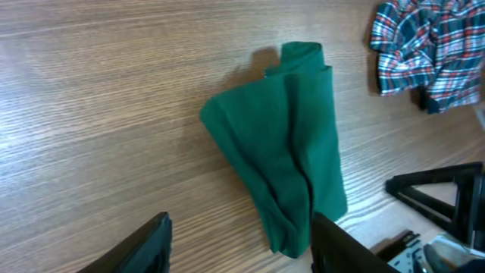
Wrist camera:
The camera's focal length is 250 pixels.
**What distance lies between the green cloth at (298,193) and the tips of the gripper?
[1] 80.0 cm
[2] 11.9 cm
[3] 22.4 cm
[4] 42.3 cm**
[3]

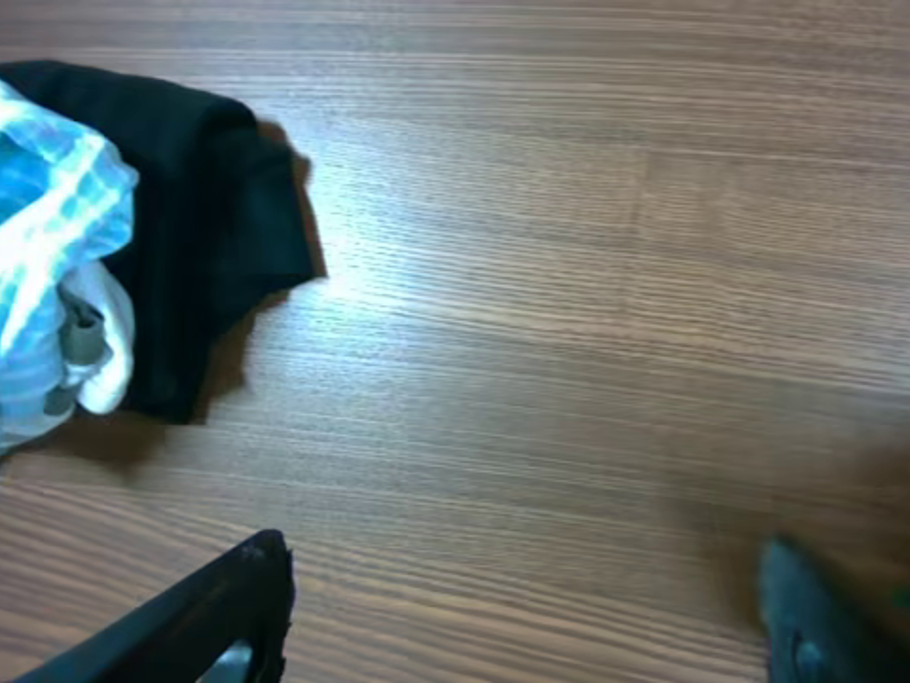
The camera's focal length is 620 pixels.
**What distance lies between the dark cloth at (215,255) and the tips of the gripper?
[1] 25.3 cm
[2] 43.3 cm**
[1]

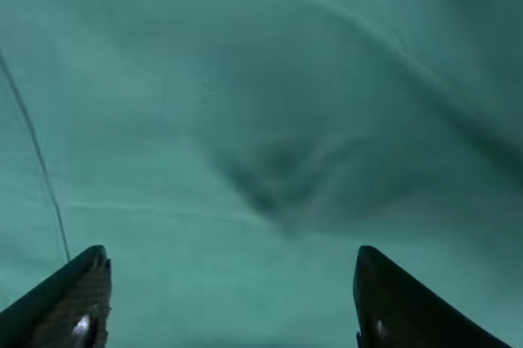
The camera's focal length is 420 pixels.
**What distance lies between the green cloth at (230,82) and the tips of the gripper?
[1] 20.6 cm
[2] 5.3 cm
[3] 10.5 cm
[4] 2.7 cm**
[2]

